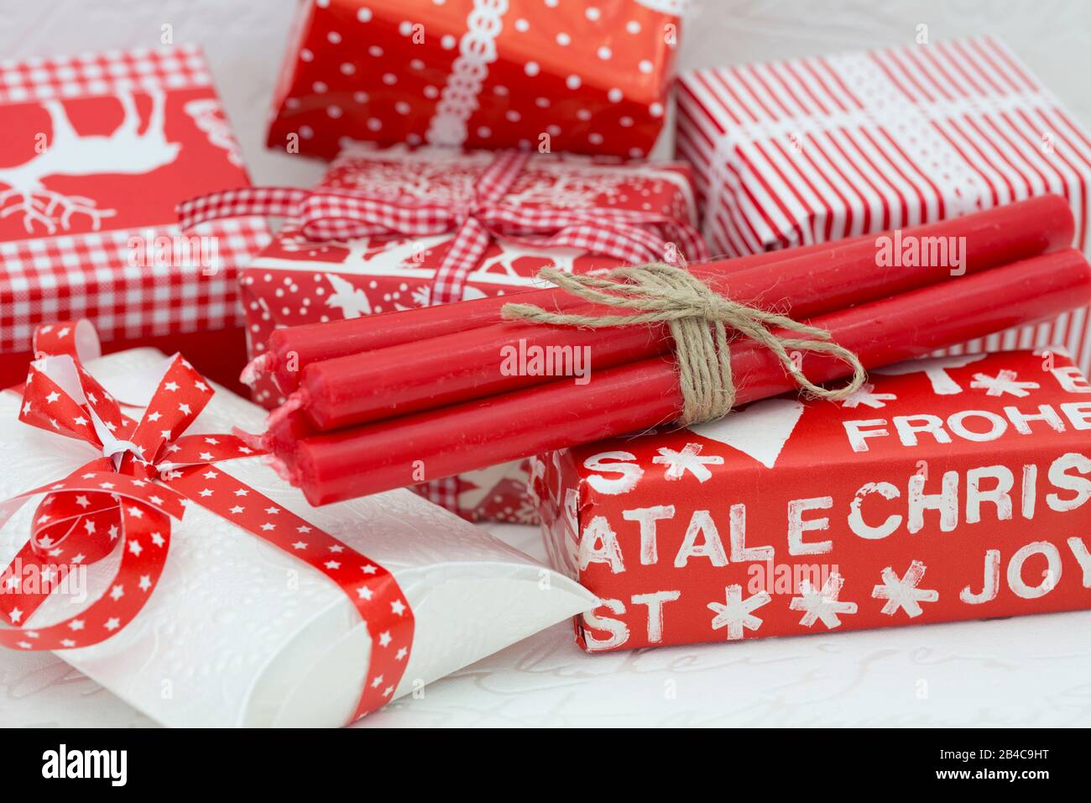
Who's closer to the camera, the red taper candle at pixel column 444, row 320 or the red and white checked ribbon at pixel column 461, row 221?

The red taper candle

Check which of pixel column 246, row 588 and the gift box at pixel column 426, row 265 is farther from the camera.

The gift box at pixel column 426, row 265

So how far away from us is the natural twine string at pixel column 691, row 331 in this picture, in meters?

0.476 m

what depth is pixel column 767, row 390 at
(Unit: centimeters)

48.9 cm

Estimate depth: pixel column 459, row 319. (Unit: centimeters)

47.4 cm

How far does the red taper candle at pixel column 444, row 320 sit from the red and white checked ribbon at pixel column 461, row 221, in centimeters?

8.4 cm

